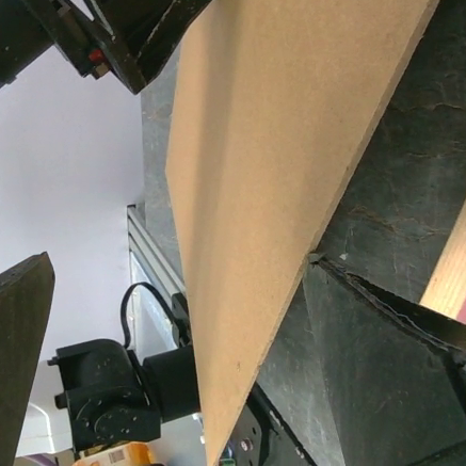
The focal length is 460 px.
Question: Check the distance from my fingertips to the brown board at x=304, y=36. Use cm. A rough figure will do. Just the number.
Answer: 9

